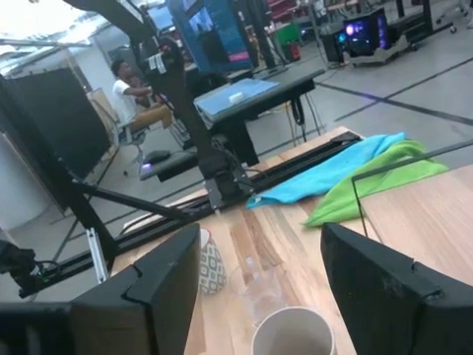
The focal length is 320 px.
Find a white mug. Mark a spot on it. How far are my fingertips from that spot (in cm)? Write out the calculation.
Where the fingertips would meet: at (261, 234), depth ~ 10.9 cm
White mug: at (294, 333), depth ~ 35.8 cm
Forward = object depth - fingertip depth = 35.8 - 10.9 = 24.9 cm
Right of the fingertips ~ 6.0 cm
Down from the fingertips ~ 15.4 cm
Distance = sqrt(forward**2 + right**2 + down**2) = sqrt(24.9**2 + 6.0**2 + 15.4**2) = 29.9 cm
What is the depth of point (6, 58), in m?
4.291
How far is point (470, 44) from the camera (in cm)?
372.9
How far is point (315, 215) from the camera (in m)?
0.671
